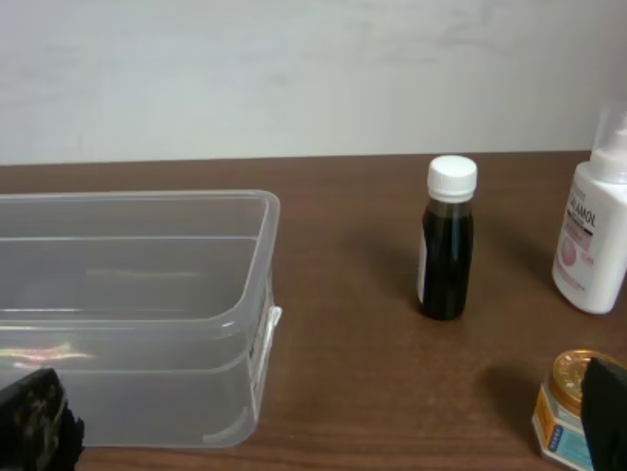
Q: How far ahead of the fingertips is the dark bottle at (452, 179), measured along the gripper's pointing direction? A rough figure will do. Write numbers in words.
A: Nine inches.
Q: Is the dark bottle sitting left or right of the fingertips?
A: Right.
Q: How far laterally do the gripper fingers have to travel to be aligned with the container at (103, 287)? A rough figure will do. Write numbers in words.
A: Left six inches.
